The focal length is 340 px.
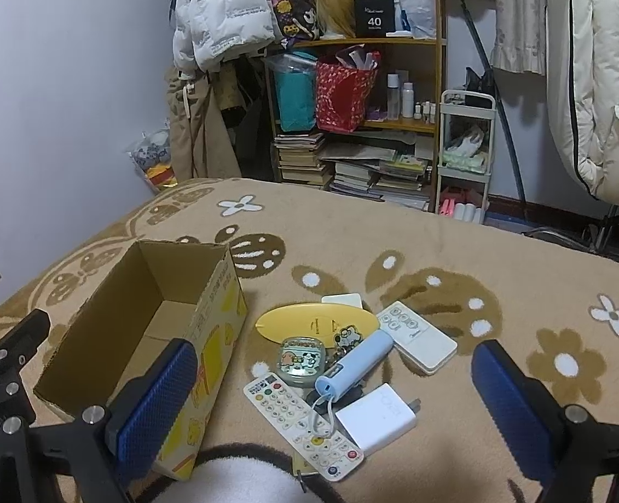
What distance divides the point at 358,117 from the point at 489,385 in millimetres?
1176

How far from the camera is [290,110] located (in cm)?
123.2

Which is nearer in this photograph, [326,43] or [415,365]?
[415,365]

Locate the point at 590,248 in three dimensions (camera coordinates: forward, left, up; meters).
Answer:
(0.892, -0.991, 0.005)

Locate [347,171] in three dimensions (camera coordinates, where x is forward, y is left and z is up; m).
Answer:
(1.352, -0.153, 0.327)

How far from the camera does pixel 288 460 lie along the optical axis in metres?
0.281

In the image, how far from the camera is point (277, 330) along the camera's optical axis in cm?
39.8

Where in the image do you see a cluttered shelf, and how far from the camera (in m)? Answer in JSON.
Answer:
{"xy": [363, 100], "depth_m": 1.096}

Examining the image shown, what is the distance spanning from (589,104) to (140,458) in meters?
0.900

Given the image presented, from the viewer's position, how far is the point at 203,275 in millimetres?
418

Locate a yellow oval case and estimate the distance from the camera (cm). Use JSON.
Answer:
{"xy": [313, 323], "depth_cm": 39.3}

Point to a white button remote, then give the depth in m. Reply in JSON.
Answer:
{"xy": [300, 419], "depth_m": 0.297}

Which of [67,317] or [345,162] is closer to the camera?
[67,317]

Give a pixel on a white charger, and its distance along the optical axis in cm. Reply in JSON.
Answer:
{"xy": [376, 416], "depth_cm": 28.8}

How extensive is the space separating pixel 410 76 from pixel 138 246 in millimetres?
1194

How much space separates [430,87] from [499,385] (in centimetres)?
133.4

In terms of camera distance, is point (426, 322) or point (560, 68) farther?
point (560, 68)

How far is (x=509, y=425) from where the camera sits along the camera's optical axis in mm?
74

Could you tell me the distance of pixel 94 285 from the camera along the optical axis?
1.677 feet

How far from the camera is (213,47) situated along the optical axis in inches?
35.70

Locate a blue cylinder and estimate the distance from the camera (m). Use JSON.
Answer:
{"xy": [354, 364], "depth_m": 0.324}

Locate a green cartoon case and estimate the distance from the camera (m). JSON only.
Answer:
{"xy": [301, 360], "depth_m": 0.356}

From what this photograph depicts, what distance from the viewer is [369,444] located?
0.266 m
